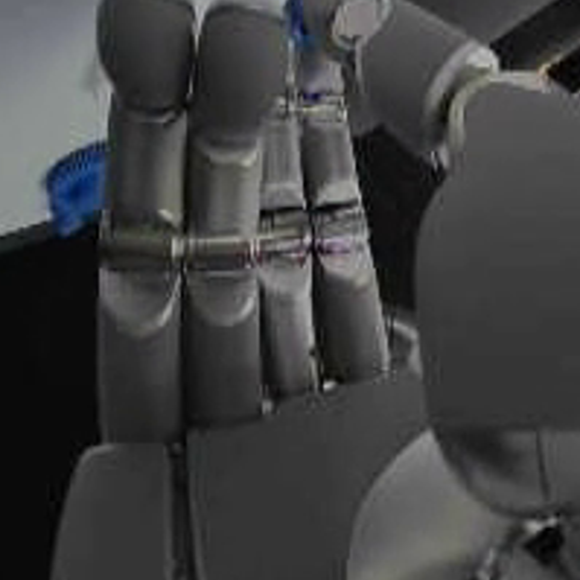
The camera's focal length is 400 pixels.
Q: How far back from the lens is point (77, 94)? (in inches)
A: around 6.4 in
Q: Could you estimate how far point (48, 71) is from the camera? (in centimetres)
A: around 13.7 cm
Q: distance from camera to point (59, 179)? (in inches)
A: around 8.5 in
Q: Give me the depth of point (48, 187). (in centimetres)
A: around 22.1 cm
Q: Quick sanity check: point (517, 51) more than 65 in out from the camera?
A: nope
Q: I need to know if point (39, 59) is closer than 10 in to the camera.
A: yep
